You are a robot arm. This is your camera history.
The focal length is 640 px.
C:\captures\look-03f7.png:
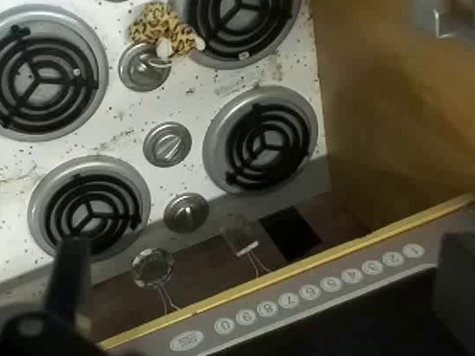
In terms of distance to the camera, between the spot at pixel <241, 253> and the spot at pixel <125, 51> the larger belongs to the spot at pixel <241, 253>.
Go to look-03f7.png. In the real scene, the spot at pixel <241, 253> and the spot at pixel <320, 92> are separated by 7.9 inches, point to point.
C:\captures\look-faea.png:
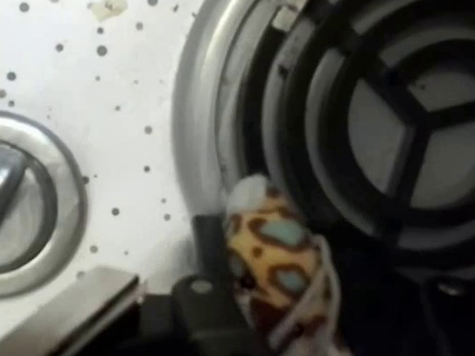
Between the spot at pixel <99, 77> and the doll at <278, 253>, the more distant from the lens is the spot at pixel <99, 77>.
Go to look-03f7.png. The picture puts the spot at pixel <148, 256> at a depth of 28.7 inches.
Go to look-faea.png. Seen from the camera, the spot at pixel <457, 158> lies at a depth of 7.3 inches.
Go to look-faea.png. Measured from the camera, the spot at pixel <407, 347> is 4.2 inches away.
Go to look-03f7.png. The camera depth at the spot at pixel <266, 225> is 30.3 inches.
